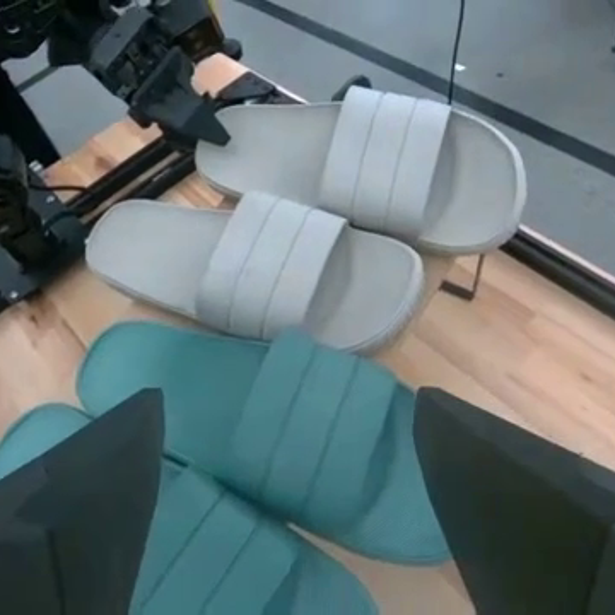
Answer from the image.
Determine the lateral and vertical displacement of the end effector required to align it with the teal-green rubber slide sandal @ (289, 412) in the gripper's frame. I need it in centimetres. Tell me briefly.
It's 1.3 cm right and 10.2 cm down.
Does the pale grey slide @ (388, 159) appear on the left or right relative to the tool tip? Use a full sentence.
To bring the tool in line with the pale grey slide @ (388, 159), nudge it right.
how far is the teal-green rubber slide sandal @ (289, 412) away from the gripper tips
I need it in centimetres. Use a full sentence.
From the end effector fingertips to the teal-green rubber slide sandal @ (289, 412) it is 19.6 cm.
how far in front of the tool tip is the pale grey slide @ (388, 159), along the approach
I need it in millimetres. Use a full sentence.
Along where the gripper points, the separation between its tips and the pale grey slide @ (388, 159) is 270 mm.
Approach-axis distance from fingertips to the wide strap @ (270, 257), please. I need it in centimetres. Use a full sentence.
The gripper's remaining advance to be level with the wide strap @ (270, 257) is 24.8 cm.
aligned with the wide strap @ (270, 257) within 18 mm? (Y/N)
N.
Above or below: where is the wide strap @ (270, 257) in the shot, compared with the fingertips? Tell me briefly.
In the shot, the wide strap @ (270, 257) is above the fingertips.
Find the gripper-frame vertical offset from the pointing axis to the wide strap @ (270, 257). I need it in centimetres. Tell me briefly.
You'd move 3.7 cm down.
